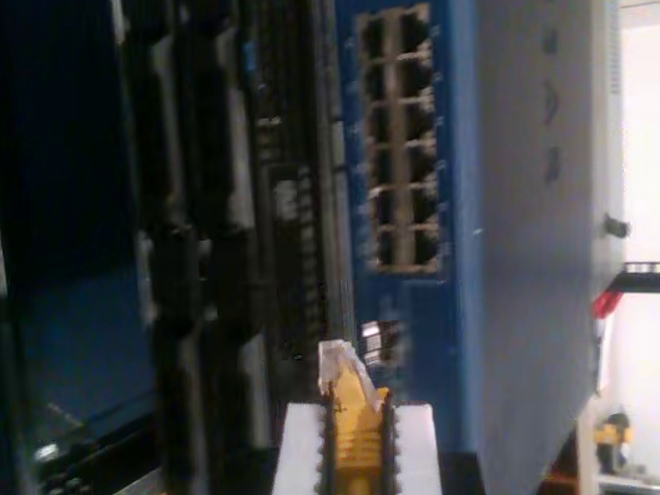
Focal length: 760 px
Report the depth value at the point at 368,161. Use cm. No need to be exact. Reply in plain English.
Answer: Looking through the camera, the point at 368,161 is about 26 cm away.
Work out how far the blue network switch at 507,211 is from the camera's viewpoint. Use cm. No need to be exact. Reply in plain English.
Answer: The blue network switch at 507,211 has a depth from the camera of 29 cm.
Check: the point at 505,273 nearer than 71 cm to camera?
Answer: yes
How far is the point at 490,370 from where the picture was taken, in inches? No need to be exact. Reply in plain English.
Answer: From where the picture was taken, the point at 490,370 is about 11 in away.
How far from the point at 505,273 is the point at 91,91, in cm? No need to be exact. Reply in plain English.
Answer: distance from the point at 91,91 to the point at 505,273 is roughly 24 cm
